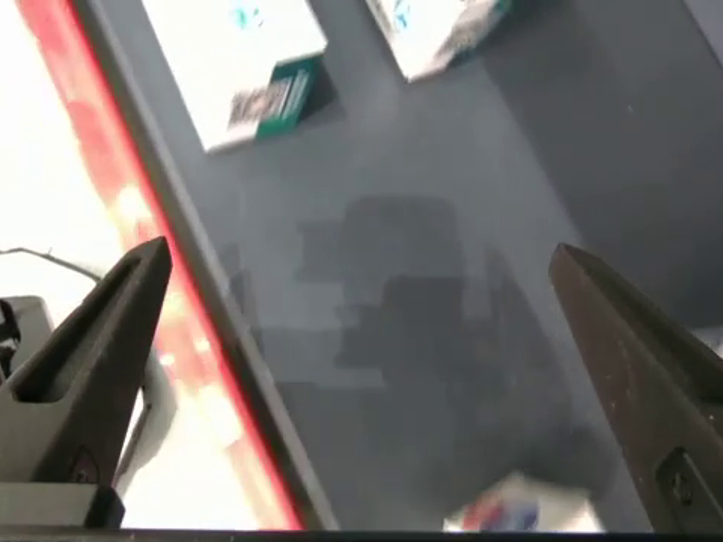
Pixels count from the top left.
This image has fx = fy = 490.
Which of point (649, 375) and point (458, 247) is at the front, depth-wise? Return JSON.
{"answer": "point (649, 375)"}
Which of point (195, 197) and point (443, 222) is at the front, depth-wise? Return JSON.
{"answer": "point (195, 197)"}
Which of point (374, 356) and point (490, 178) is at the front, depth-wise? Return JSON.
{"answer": "point (374, 356)"}
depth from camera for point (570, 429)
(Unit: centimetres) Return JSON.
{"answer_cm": 21.5}
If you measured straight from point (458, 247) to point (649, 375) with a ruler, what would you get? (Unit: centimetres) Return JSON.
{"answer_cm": 13.3}
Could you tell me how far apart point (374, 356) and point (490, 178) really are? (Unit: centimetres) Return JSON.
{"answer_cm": 10.1}
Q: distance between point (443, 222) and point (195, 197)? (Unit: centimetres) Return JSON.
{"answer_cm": 10.6}
